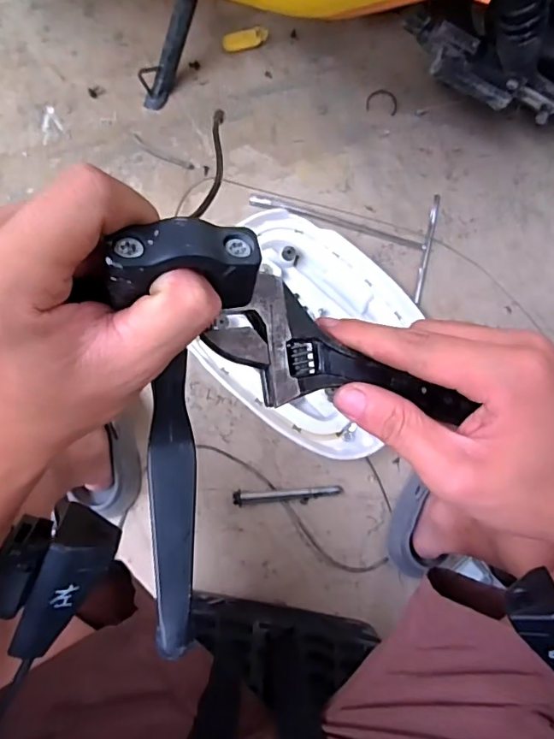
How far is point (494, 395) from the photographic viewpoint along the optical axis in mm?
202

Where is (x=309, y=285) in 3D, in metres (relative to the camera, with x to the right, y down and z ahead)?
(0.048, -0.125, 0.759)

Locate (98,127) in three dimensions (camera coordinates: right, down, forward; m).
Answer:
(-0.270, -0.366, 0.775)

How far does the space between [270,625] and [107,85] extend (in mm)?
797

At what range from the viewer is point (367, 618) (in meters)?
0.696

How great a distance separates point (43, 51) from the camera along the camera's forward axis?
783 mm

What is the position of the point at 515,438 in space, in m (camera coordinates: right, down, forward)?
(0.092, 0.027, 0.198)

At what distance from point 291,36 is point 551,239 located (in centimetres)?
52.2

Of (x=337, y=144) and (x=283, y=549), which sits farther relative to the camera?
(x=337, y=144)

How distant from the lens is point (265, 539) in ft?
2.283

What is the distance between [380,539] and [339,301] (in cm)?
34.2

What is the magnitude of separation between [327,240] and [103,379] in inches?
24.39

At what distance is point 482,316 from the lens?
0.773m

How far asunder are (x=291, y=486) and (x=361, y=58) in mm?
682

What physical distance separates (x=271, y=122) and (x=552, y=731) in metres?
0.795

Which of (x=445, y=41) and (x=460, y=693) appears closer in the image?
(x=460, y=693)

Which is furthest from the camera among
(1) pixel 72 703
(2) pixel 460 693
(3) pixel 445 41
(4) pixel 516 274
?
(4) pixel 516 274

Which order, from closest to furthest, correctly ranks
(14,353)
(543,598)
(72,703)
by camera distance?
(14,353) → (543,598) → (72,703)

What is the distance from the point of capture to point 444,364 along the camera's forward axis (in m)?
0.210

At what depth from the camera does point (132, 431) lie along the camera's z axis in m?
0.700

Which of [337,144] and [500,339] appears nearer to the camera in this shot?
[500,339]

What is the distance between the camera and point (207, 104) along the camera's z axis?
0.797 metres

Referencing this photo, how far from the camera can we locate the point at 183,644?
0.183m
